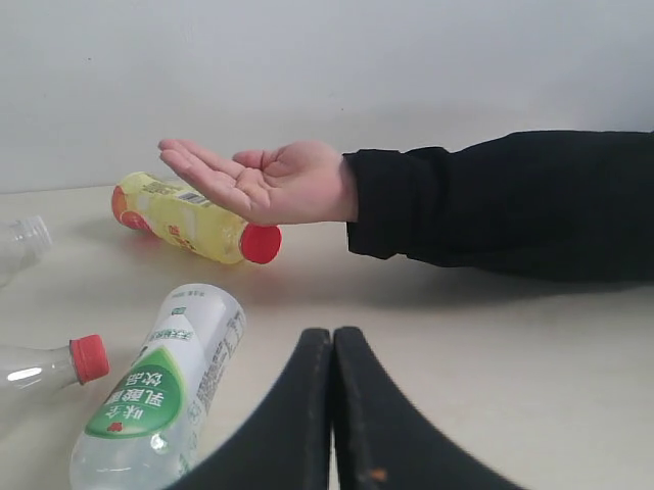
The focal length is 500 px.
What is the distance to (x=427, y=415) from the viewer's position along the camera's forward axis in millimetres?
333

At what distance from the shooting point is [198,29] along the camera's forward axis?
1.932 feet

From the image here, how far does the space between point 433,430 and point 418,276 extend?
1.305 feet

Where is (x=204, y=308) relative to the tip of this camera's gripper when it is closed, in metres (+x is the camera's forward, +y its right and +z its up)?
(0.180, -0.073, -0.016)

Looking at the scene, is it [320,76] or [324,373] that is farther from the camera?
[320,76]

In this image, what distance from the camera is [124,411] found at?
23.5 centimetres

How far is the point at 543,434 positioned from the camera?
31.8cm

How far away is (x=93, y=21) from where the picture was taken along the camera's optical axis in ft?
1.887

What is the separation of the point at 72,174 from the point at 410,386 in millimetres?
535

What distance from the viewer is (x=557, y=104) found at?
683mm

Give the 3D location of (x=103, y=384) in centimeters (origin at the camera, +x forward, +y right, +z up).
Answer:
(37.1, -16.2, -11.6)

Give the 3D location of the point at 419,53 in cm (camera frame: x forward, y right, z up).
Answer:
(62.6, 11.6, 21.3)

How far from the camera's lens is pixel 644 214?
35.2cm

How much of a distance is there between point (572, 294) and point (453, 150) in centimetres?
31.7

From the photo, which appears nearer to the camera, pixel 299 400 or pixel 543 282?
pixel 299 400

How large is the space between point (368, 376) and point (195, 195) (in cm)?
43.3

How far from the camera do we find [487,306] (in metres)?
0.425

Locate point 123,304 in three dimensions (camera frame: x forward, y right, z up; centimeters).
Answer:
(45.1, -18.0, -7.1)

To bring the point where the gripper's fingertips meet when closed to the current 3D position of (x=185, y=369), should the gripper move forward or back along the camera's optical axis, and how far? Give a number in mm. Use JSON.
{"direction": "forward", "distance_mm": 144}

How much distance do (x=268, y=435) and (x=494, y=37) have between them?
64.6 centimetres

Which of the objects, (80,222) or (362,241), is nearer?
(362,241)

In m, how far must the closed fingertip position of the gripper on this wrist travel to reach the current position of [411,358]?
0.272

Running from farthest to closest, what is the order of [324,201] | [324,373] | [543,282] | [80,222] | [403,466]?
[80,222] > [543,282] > [324,201] > [324,373] > [403,466]

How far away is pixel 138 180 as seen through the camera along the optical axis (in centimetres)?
53.7

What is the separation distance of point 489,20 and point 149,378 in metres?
0.563

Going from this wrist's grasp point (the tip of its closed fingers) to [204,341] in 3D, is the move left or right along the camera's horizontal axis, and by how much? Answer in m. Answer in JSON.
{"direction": "left", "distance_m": 0.069}

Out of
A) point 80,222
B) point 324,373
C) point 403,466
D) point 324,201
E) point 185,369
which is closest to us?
point 403,466
